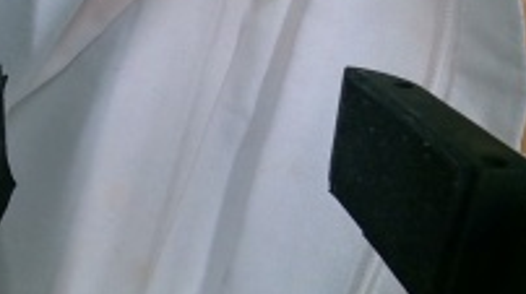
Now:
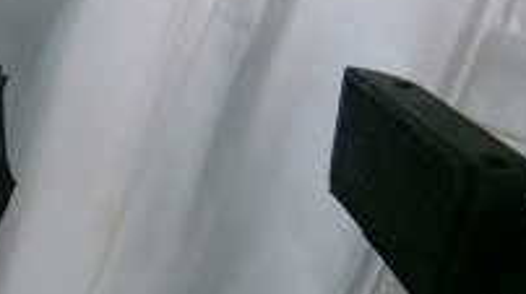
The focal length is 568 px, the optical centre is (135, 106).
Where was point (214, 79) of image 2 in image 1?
[220, 156]
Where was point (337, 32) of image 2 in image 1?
[313, 123]
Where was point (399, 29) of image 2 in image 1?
hidden
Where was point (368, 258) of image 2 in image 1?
out of view
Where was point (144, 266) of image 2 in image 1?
out of view
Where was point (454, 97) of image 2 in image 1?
hidden
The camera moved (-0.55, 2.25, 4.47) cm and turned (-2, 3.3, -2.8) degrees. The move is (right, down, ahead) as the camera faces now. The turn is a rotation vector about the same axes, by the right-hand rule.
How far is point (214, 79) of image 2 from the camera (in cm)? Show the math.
Match in image 1: (220, 156)
Lens distortion: small
Without the rotation = (220, 156) rotated by (2, -3.3, 2.8) degrees = (185, 139)
Disparity in y = 139 - 79 = 60 px
Pixels from centre = 139 - 106 = 33 px
Depth = (focal length * move down - pixels from centre * move ahead) / disparity = (568 * 2.25 - 33 * 4.47) / 60 = (1278 - 147.51) / 60 = 1130.49 / 60 = 18.8 cm
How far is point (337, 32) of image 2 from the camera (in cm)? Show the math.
Match in image 1: (313, 123)
Lens distortion: small
Without the rotation = (313, 123) rotated by (2, -3.3, 2.8) degrees = (277, 111)
Disparity in y = 111 - 32 = 79 px
Pixels from centre = 111 - 106 = 5 px
Depth = (focal length * move down - pixels from centre * move ahead) / disparity = (568 * 2.25 - 5 * 4.47) / 79 = (1278 - 22.35) / 79 = 1255.65 / 79 = 15.9 cm
